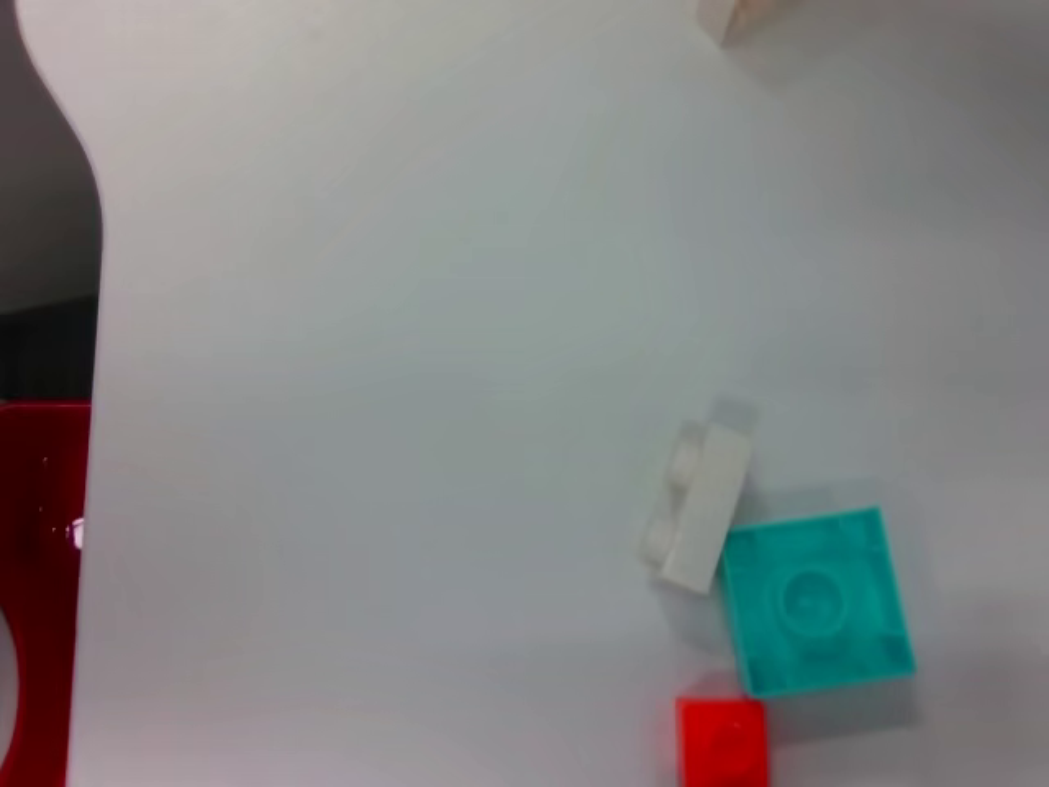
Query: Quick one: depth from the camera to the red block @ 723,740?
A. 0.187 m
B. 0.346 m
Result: A.
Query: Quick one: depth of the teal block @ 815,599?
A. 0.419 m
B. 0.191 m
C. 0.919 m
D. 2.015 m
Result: B.
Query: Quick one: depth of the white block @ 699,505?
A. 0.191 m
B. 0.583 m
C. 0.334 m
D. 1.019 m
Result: A.
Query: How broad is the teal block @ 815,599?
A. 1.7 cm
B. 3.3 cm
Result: B.
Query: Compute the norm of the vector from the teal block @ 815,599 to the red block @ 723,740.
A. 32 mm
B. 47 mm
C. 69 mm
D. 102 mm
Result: A.
